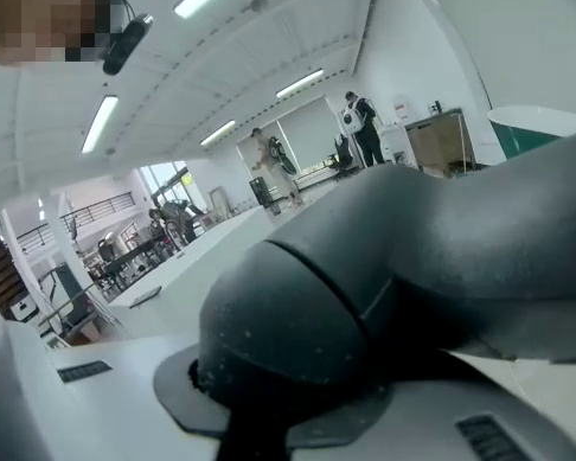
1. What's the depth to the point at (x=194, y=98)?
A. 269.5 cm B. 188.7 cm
A. 269.5 cm
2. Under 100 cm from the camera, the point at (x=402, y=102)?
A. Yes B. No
B. No
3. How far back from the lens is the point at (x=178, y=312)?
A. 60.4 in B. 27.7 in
B. 27.7 in
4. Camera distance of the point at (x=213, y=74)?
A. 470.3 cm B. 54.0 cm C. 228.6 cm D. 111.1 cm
C. 228.6 cm
